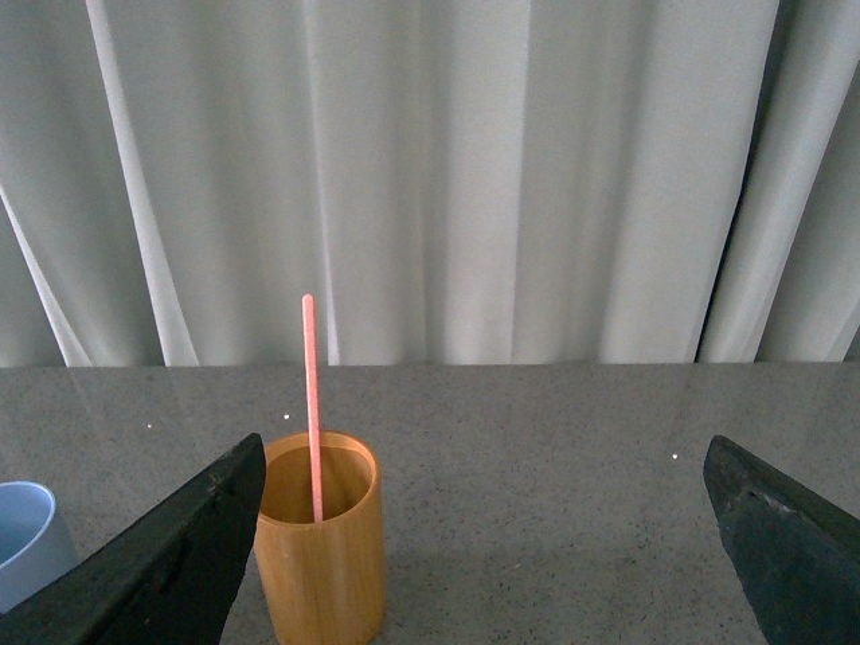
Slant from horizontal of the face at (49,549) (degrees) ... 83
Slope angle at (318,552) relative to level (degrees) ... 88
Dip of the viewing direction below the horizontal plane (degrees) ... 29
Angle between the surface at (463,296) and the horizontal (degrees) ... 90
